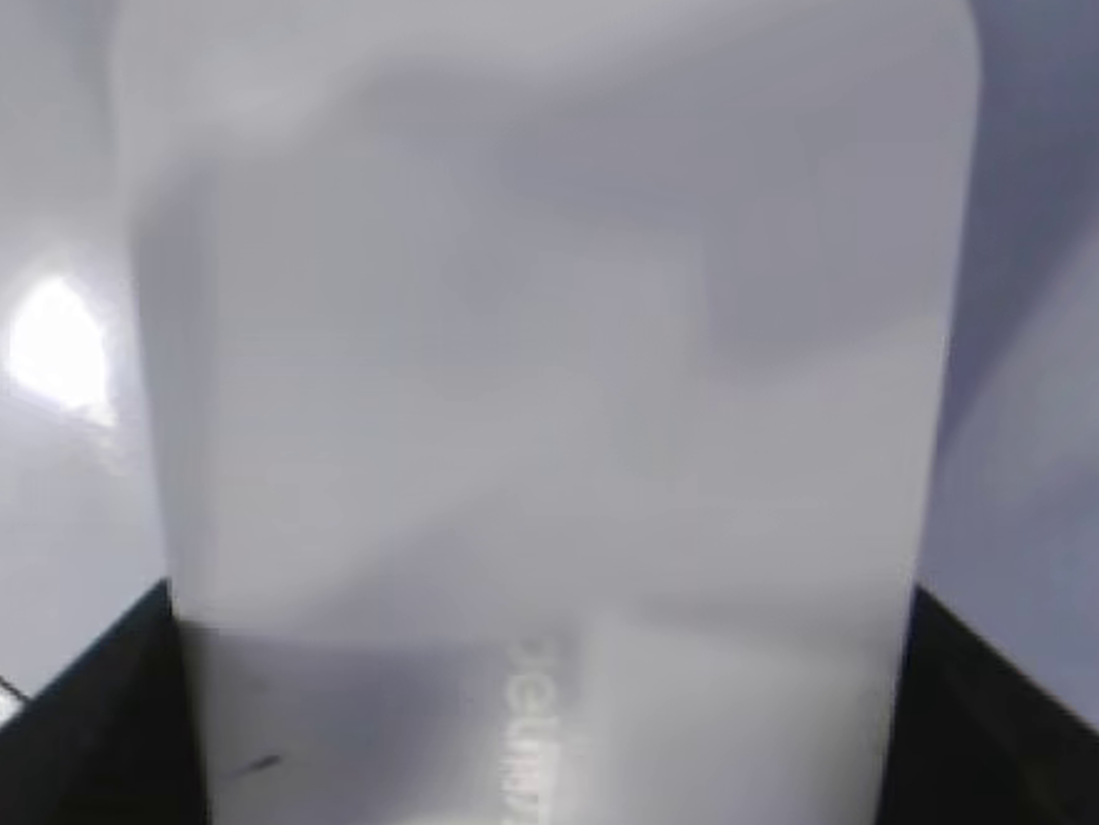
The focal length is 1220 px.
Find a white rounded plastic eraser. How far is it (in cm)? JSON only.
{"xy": [547, 175], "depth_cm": 9.1}
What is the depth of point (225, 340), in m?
0.097
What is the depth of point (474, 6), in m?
0.088
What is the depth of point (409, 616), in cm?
10.4
